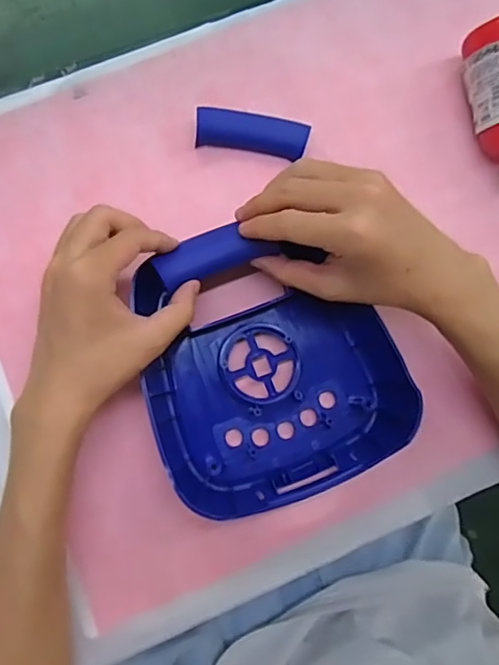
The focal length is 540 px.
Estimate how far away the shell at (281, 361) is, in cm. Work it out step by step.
Edges: (201, 233), (323, 491)
True size ≈ 19.5 cm
Size in the image = √((323 − 201)² + (491 − 233)²) = 285 px
Distance from the camera = focal length × true size ÷ size in the image = 540 × 19.5 ÷ 285 = 36.9 cm
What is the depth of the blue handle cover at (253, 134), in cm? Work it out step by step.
Edges: (196, 126), (307, 142)
True size ≈ 8.5 cm
Size in the image = √((307 − 196)² + (142 − 126)²) = 112 px
Distance from the camera = focal length × true size ÷ size in the image = 540 × 8.5 ÷ 112 = 41.0 cm
